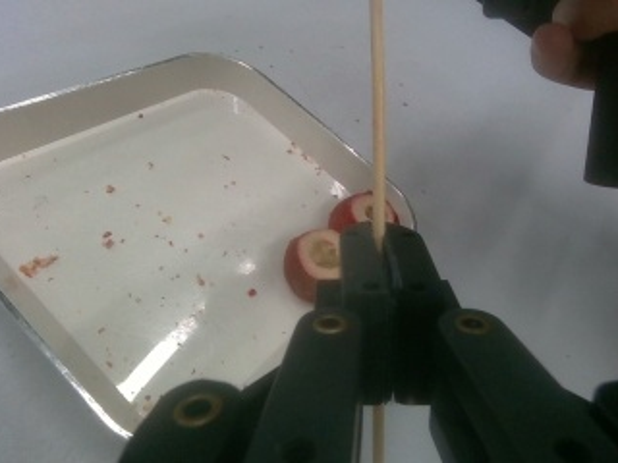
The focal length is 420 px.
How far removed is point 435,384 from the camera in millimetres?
71

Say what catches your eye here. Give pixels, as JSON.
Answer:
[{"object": "stick", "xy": [377, 116]}]

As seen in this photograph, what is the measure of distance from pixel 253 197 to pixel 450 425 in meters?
0.148

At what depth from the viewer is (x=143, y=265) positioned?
0.164 metres

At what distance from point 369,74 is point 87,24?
172 mm

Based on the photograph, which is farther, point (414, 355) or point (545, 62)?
point (545, 62)

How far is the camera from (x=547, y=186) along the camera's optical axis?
275mm

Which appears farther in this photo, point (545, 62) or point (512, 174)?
point (512, 174)

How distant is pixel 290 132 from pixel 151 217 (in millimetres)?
87

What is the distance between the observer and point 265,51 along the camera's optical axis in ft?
0.885

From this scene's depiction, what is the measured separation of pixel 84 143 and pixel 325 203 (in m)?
0.111

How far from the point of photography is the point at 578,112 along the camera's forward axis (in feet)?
1.147

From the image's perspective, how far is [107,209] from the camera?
17.4cm

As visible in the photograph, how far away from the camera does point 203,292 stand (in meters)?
0.165

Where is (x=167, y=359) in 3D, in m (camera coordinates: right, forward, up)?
(-0.049, 0.148, -0.044)

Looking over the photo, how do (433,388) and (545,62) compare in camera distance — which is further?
(545,62)

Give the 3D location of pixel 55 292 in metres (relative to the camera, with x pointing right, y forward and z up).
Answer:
(-0.088, 0.151, -0.021)

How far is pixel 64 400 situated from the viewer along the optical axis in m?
0.136
